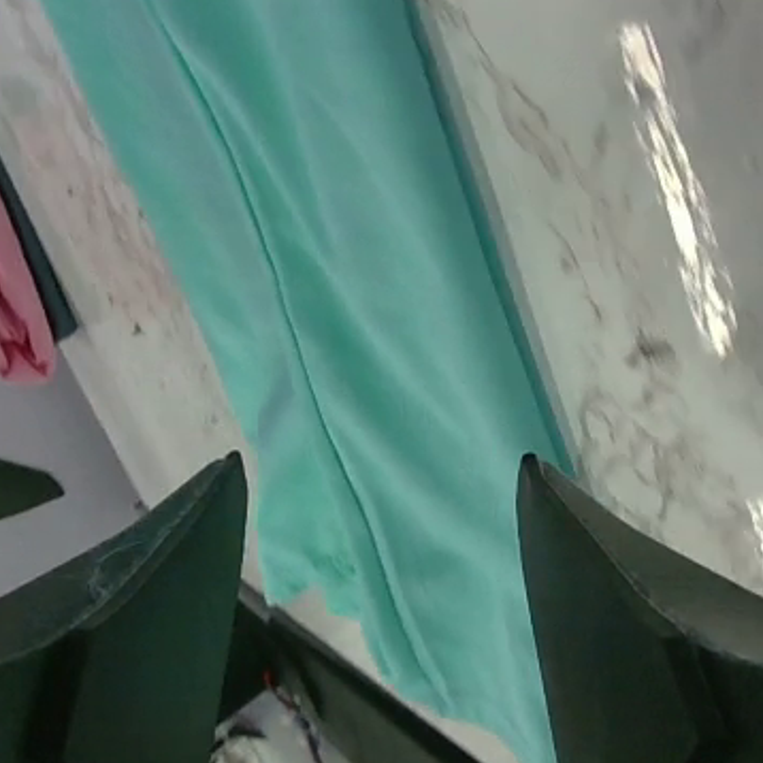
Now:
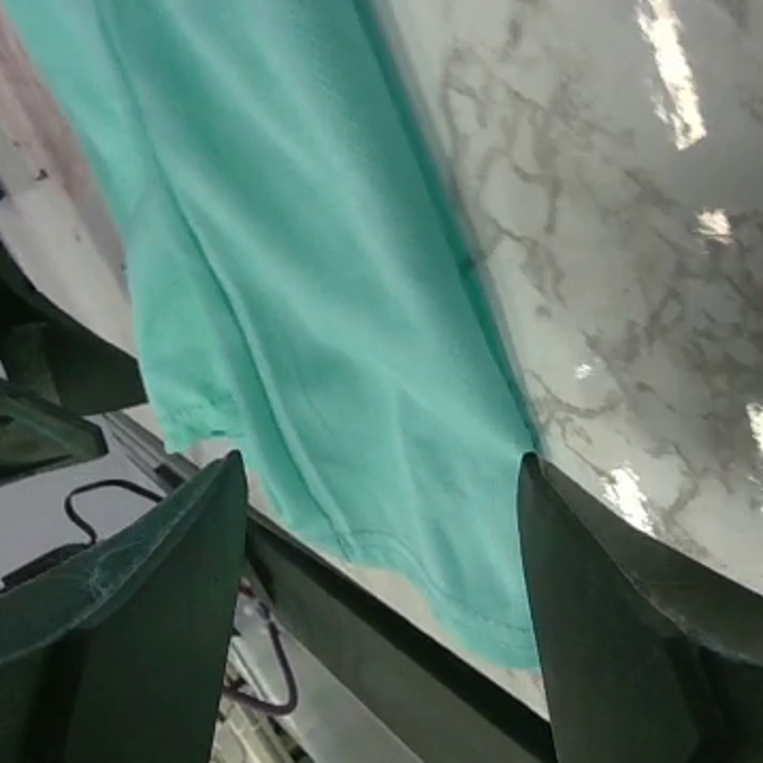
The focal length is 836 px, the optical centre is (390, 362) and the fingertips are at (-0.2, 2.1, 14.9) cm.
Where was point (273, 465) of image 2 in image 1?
[386, 634]
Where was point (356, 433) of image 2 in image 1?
[462, 616]
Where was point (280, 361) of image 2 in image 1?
[397, 555]
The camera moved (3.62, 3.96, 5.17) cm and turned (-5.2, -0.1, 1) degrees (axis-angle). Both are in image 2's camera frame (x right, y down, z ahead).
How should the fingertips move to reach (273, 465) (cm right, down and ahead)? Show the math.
Match in image 1: (386, 634)
Lens distortion: small
With the camera's turn undone = (386, 634) rotated by (5.2, 0.1, -1) degrees = (392, 552)
Parallax in x = 392 - 273 = 119 px
Pixels from centre = 392 - 390 = 2 px
Depth = (focal length * move right - pixels from centre * move ahead) / parallax = (836 * 3.62 - 2 * 5.17) / 119 = (3026.32 - 10.34) / 119 = 3015.98 / 119 = 25.3 cm
Right of the camera = (x - centre x) * depth / focal length = (273 - 390) * 25.3 / 836 = -3.5 cm
Down from the camera = (y - centre y) * depth / focal length = (465 - 362) * 25.3 / 836 = 3.1 cm
Offset = (right, down, depth) - fingertips = (-3.5, 3.1, 25.3) - (-0.2, 2.1, 14.9) = (-3.3, 1.0, 10.4) cm
Would closing now pinch that exact spot? no
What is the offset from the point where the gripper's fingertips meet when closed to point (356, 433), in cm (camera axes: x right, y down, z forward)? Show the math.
Match in image 1: (462, 616)
Lens distortion: small
With the camera's turn undone = (462, 616) rotated by (5.2, 0.1, -1) degrees = (465, 534)
Parallax in x = 465 - 356 = 109 px
Pixels from centre = 465 - 390 = 75 px
Depth = (focal length * move right - pixels from centre * move ahead) / parallax = (836 * 3.62 - 75 * 5.17) / 109 = (3026.32 - 387.75) / 109 = 2638.57 / 109 = 24.2 cm
Right of the camera = (x - centre x) * depth / focal length = (356 - 390) * 24.2 / 836 = -1.0 cm
Down from the camera = (y - centre y) * depth / focal length = (433 - 362) * 24.2 / 836 = 2.1 cm
Offset = (right, down, depth) - fingertips = (-1.0, 2.1, 24.2) - (-0.2, 2.1, 14.9) = (-0.8, 0.0, 9.3) cm
Would closing now pinch that exact spot? no
